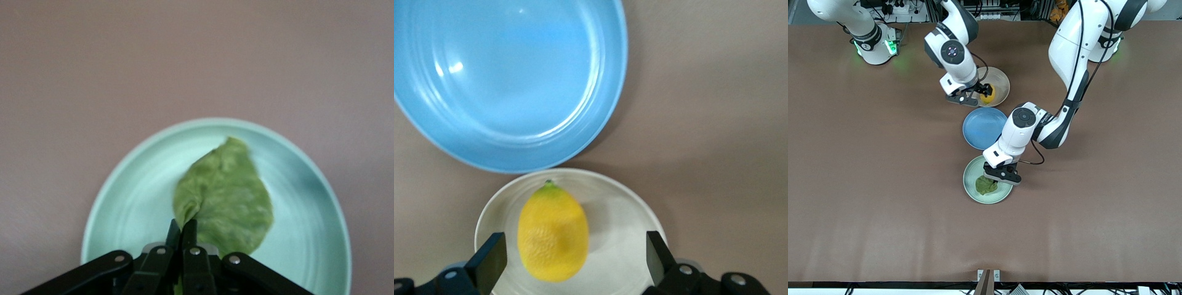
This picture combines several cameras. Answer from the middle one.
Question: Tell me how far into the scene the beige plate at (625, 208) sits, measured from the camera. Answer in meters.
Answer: Roughly 0.232 m.

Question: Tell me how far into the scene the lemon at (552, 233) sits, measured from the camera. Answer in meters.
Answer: Roughly 0.200 m.

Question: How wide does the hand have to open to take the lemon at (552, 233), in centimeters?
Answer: Roughly 6.4 cm.

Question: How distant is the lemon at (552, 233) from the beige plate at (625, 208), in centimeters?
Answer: Roughly 7.4 cm.

